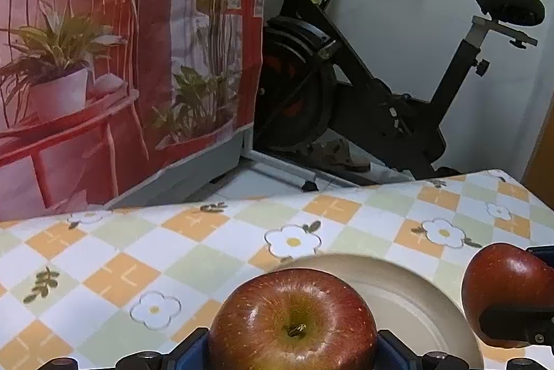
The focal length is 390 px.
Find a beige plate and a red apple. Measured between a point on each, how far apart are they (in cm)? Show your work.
Beige plate: at (408, 306), depth: about 33.1 cm
Red apple: at (291, 339), depth: about 12.7 cm
Offset across the image: about 10.5 cm
Depth offset = 33.1 - 12.7 = 20.4 cm
Total distance = sqrt(offset across the image^2 + depth offset^2) = sqrt(10.5^2 + 20.4^2) = 22.9 cm
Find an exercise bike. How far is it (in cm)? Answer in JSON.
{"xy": [303, 100], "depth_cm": 128.0}
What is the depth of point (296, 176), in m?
1.343
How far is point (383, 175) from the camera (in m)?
1.431
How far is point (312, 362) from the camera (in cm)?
12.1
